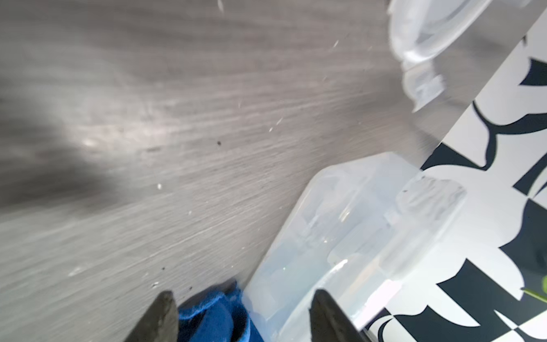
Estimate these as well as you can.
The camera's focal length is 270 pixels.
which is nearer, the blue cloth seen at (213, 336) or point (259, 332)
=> The blue cloth seen at (213, 336).
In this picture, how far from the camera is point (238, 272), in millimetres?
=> 221 mm.
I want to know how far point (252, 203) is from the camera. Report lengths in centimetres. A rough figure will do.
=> 16 cm.
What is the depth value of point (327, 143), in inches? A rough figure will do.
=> 7 in.
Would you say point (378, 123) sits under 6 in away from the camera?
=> Nope.
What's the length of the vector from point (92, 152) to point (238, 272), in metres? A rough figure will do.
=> 0.17 m.
